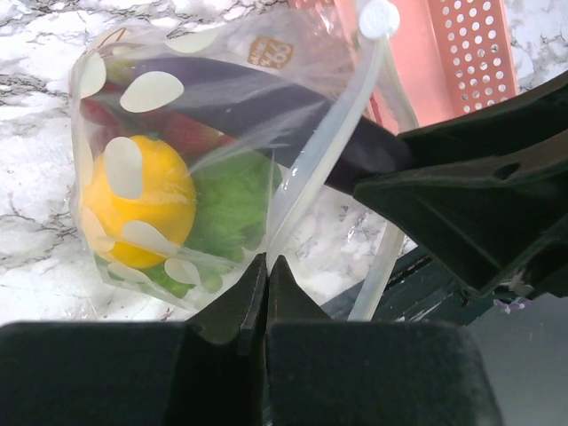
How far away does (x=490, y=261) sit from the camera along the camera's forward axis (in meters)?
0.151

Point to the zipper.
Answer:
(311,177)

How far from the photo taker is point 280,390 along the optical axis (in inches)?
1.15

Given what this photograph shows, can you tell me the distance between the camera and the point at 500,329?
55.0 cm

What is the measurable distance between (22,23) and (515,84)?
1.550ft

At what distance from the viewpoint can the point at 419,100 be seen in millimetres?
432

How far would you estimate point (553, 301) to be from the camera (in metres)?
0.611

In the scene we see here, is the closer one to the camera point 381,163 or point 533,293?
point 533,293

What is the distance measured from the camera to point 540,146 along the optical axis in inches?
4.73

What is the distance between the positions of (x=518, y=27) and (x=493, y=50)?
0.600 feet

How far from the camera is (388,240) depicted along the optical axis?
0.228m

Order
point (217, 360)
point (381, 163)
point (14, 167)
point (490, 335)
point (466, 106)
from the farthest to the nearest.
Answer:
1. point (490, 335)
2. point (466, 106)
3. point (14, 167)
4. point (381, 163)
5. point (217, 360)

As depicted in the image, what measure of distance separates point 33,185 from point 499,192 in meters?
0.316

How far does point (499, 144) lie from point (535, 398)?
65.9cm

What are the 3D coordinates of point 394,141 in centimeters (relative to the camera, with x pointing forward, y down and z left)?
(19.4, -4.2, -6.0)

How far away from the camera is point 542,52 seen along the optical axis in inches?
21.09

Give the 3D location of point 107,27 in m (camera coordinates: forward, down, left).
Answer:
(0.285, -0.158, 0.148)

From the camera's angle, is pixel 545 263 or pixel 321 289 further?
pixel 321 289
